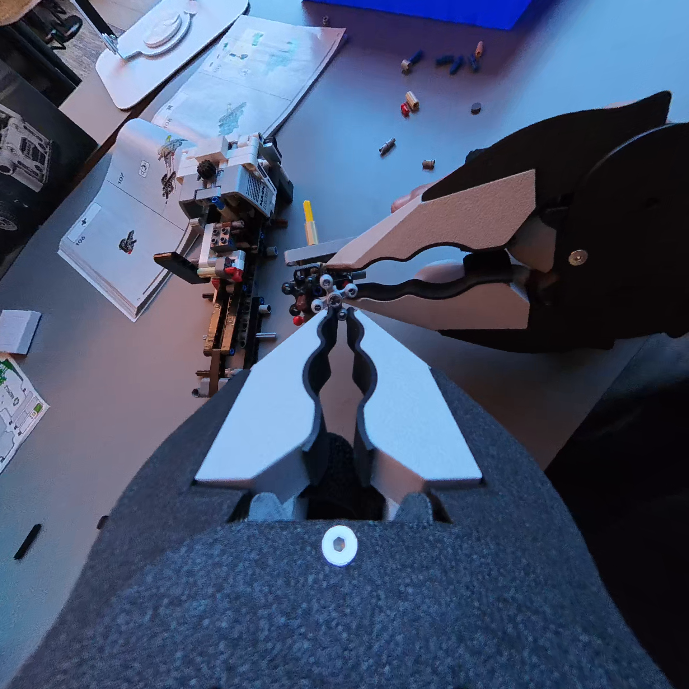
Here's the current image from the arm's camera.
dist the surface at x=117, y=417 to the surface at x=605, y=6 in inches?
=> 22 inches.
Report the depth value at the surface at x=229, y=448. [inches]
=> 3 inches.
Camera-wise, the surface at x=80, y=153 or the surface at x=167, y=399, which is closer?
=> The surface at x=167, y=399.
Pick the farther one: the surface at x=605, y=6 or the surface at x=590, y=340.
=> The surface at x=605, y=6.
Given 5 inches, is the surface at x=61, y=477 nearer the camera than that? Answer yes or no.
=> No.
